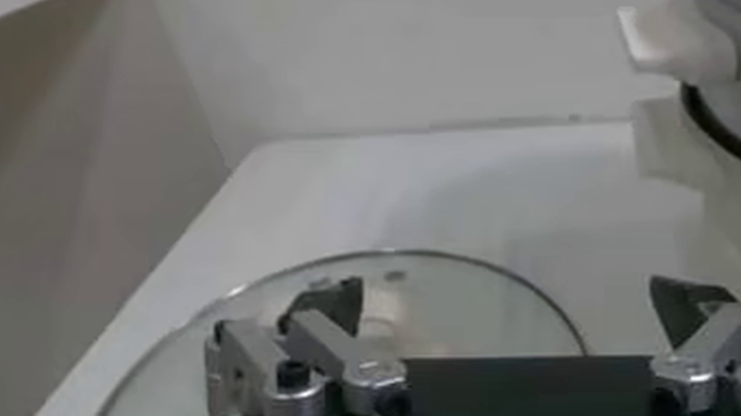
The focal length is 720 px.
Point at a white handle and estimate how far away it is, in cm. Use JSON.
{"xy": [678, 46], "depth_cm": 31.5}
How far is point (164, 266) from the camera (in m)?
0.550
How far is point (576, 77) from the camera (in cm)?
69.9
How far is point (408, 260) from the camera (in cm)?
51.5
